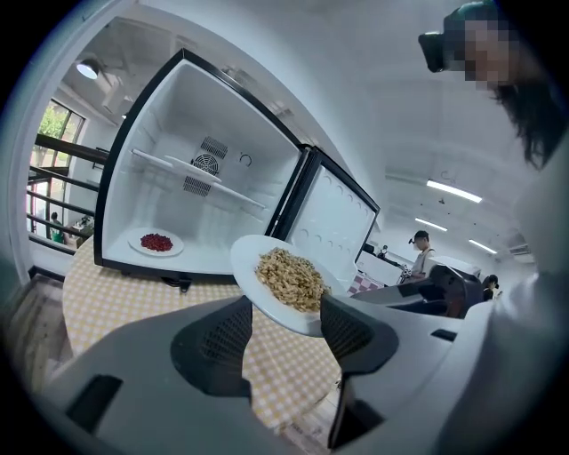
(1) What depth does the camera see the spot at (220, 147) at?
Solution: 39.4 cm
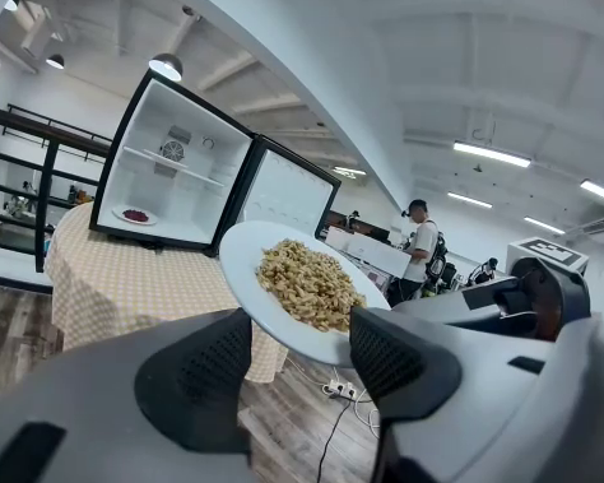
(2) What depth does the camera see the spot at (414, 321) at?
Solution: 7.8 cm
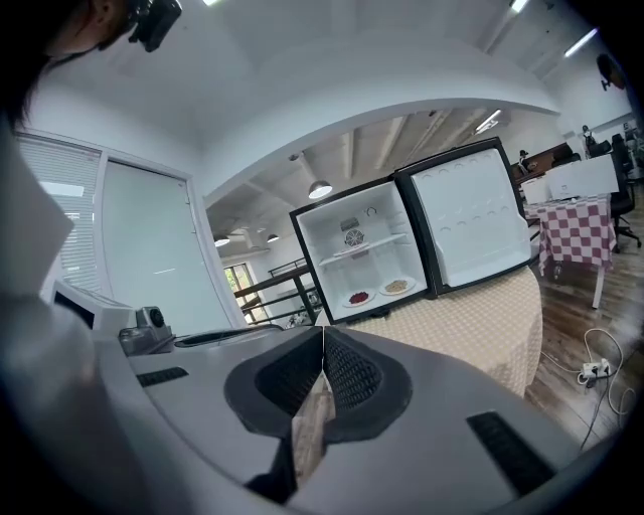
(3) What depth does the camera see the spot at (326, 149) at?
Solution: 352.6 cm
